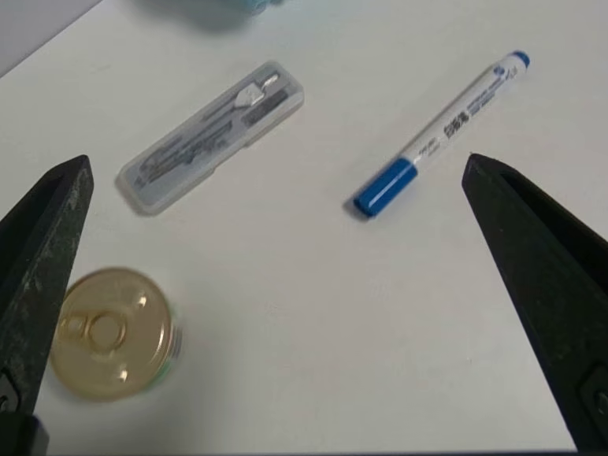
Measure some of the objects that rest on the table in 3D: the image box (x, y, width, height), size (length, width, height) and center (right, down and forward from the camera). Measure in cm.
blue whiteboard marker: [354, 51, 176, 166]; [14.5, 1.6, 1.5]; [8.4, -5.8, 32.0] cm

